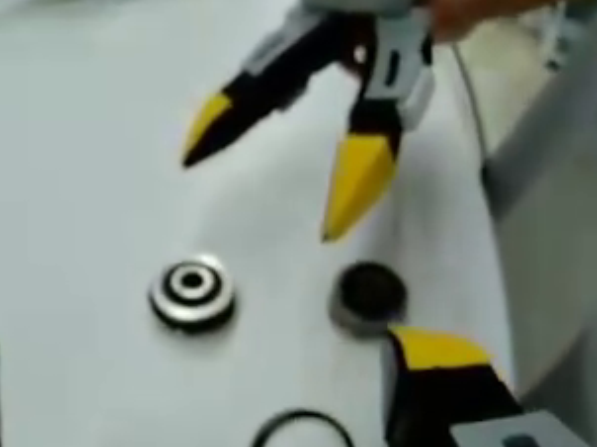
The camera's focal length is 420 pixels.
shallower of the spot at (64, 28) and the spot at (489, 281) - The spot at (489, 281).
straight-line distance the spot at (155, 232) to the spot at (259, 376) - 0.115 metres.
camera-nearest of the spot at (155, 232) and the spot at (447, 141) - The spot at (155, 232).
